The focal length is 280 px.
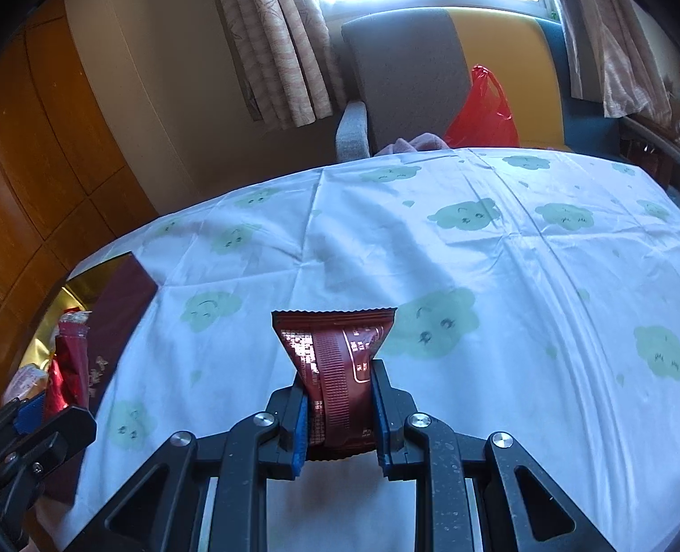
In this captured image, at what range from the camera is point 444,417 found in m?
0.113

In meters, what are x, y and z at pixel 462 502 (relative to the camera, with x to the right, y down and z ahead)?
(0.029, 0.052, 0.043)

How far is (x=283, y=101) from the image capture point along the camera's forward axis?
828mm

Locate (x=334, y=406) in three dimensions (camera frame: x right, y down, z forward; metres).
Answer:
(-0.002, 0.046, 0.090)

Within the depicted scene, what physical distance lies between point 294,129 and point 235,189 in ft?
1.622

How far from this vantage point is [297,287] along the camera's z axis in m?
0.208

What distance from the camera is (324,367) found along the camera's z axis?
96 millimetres

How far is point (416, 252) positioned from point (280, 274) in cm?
11.1

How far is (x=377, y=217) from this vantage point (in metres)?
0.246

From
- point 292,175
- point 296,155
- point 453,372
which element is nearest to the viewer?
point 453,372

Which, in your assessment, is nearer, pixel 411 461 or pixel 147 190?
pixel 411 461

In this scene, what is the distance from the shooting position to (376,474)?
0.101 meters

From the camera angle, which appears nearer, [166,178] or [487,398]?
[487,398]

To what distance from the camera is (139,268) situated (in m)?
0.240

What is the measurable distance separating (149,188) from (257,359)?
1.859 meters

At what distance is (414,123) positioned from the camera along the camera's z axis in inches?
32.28

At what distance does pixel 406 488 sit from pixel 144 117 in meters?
1.827

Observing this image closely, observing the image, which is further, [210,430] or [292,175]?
[292,175]

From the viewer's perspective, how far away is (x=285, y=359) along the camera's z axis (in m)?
0.162

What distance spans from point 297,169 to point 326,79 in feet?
1.712

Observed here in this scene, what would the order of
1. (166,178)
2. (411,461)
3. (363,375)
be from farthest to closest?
(166,178)
(363,375)
(411,461)

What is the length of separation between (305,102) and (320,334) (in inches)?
37.59

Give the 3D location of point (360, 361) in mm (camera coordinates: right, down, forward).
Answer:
(8, 32, 99)
